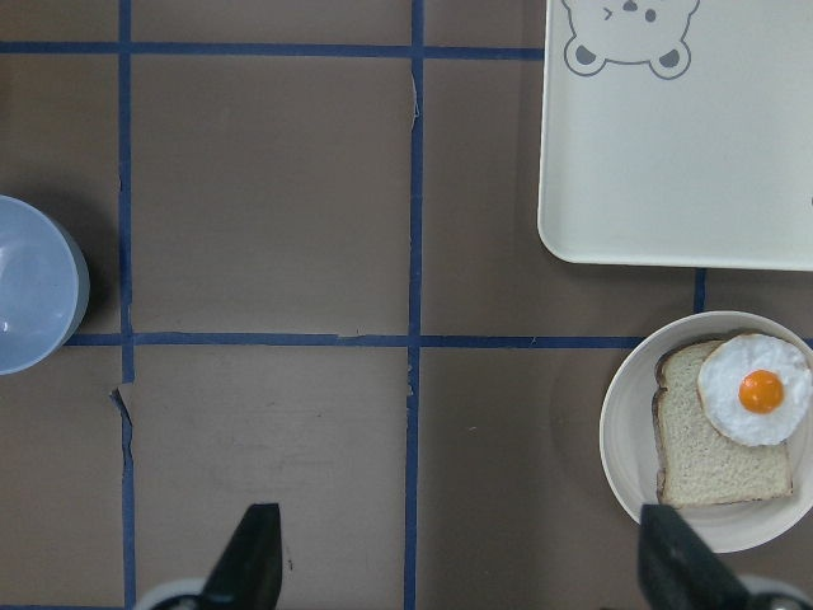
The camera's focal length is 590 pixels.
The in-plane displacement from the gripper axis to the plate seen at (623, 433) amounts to 16.3 centimetres right and 8.6 centimetres down.
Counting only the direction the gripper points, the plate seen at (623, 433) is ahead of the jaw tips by 32.7 centimetres.
